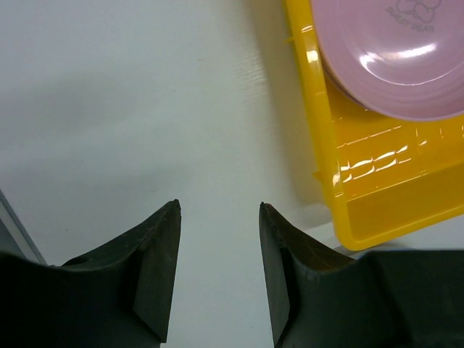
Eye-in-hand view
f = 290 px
Say someone nudges the pink plate at [391, 58] straight away from the middle of the picture. Would it slide right or left?
=> right
After a vertical flip (top swapped with bottom), which half of the image would the part of the bin at [377, 181] be in, left or right?
=> right
